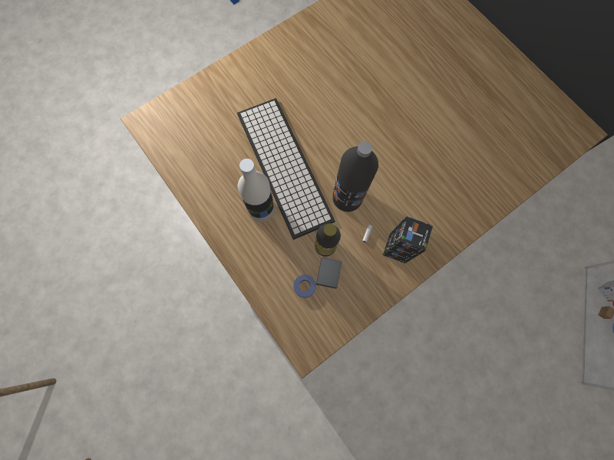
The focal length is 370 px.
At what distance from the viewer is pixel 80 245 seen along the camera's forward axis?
182.9 centimetres

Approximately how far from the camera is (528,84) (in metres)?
1.192

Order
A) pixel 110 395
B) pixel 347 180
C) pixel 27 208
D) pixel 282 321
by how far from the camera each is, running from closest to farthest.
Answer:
pixel 347 180 → pixel 282 321 → pixel 110 395 → pixel 27 208

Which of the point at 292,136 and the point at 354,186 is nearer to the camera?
the point at 354,186

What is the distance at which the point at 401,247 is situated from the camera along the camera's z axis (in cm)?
90.9

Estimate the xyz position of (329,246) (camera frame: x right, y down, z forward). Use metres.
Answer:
(0.056, 0.041, 0.919)

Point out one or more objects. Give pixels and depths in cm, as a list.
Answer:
- keyboard [285,169]: 109.1 cm
- bottle [327,239]: 89.9 cm
- box [328,273]: 100.6 cm

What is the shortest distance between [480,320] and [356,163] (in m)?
1.316

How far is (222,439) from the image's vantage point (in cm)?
162.0

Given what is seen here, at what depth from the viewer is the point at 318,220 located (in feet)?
3.443

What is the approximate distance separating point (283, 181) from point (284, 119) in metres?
0.204

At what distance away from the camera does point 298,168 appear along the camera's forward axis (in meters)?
1.089

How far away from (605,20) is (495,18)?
1.105 feet

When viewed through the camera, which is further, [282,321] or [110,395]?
[110,395]

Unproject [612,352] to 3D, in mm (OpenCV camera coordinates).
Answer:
(1417, 567, 1726)

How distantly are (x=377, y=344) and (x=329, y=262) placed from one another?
88.5cm

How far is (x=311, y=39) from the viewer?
48.22 inches

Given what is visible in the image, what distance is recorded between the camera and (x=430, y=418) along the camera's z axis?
1653mm
